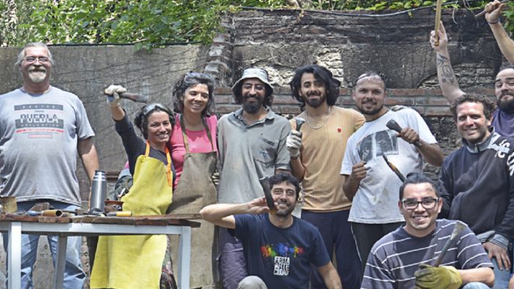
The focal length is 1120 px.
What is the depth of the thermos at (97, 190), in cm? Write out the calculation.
Edges: (100, 170), (96, 215)
True size parallel to the image plane ≈ 24.2 cm
Size in the image = √((100 - 96)² + (215 - 170)²) = 45 px
Distance from the camera = focal length · true size / size in the image = 1120 · 24.2 / 45 = 602.3 cm
